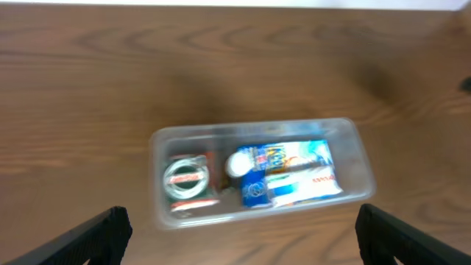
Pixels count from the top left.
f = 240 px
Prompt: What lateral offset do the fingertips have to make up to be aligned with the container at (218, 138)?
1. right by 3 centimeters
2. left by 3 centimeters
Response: 2.

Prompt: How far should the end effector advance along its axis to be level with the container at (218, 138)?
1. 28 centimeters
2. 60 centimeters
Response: 1.

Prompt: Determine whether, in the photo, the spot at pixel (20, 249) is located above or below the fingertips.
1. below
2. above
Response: 1.

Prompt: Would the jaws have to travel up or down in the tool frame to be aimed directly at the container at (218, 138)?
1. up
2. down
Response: 2.

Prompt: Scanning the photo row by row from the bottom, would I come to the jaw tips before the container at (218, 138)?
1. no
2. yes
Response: 2.

